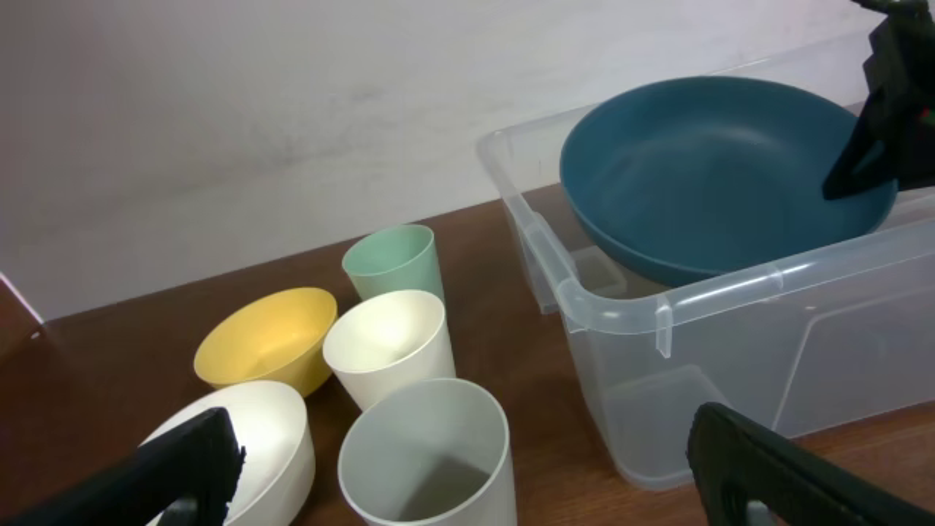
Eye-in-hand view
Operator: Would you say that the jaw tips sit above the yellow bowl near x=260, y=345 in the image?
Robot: No.
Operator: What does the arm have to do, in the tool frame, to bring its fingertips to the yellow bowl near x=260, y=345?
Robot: Left 18.9cm, down 18.3cm, forward 28.2cm.
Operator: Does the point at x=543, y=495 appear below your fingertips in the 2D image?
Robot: Yes.
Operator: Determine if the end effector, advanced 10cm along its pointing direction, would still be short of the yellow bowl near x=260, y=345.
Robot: Yes.
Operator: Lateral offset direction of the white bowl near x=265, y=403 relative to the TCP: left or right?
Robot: Left.
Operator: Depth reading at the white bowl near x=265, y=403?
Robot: 32.6cm.
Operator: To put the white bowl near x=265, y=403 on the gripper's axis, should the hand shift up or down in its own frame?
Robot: Down.
